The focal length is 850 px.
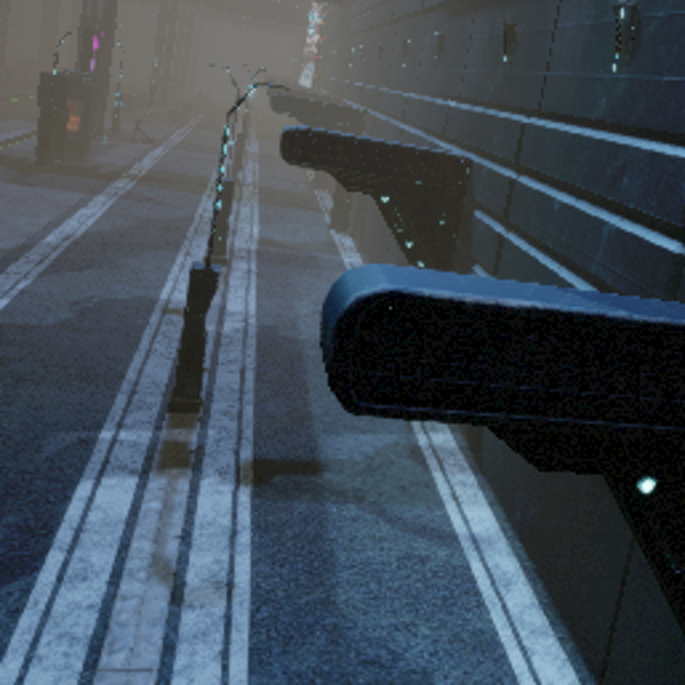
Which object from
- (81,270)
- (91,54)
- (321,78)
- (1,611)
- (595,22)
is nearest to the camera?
(1,611)

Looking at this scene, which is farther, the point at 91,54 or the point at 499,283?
the point at 91,54

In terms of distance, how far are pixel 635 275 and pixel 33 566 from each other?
747 cm

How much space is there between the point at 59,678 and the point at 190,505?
358 cm

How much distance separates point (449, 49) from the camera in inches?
812

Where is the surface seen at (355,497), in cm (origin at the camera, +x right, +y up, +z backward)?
(33, -222, -1318)

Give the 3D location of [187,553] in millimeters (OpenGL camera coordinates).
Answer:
(-1725, -2493, -11424)

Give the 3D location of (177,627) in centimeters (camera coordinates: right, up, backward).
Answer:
(-160, -295, -1002)

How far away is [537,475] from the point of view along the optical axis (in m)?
11.8

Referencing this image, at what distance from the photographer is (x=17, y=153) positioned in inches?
1626

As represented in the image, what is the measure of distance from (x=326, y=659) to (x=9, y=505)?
4.80 m

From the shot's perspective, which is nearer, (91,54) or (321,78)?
(91,54)

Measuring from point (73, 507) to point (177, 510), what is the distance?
1.24 metres

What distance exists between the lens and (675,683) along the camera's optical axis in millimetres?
7790

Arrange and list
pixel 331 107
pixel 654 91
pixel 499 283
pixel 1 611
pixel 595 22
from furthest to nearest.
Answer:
pixel 331 107, pixel 595 22, pixel 1 611, pixel 654 91, pixel 499 283

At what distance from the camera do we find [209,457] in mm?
14019

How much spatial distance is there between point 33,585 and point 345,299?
24.0 feet

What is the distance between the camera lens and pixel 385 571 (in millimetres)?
11319

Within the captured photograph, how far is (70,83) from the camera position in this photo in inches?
1669

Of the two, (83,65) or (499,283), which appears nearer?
(499,283)

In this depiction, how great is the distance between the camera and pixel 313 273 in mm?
26973

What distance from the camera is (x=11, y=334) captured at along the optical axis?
1818 cm

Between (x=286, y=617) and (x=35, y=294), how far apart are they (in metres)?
12.9
